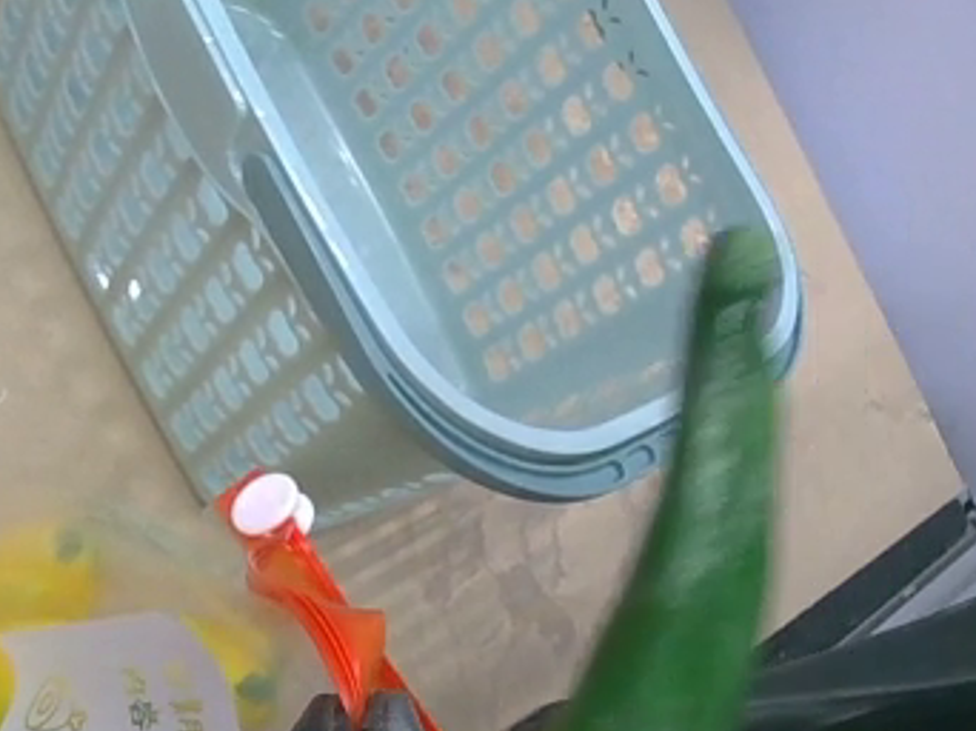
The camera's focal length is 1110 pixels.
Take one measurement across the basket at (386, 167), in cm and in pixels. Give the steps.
Physical span ≈ 23.0 cm
Edges: (84, 284), (651, 1)
Span in pixels = √((651 - 84)² + (284 - 1)²) = 634 px
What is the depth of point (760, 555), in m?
0.15
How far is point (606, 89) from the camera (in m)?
0.42
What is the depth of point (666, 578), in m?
0.15
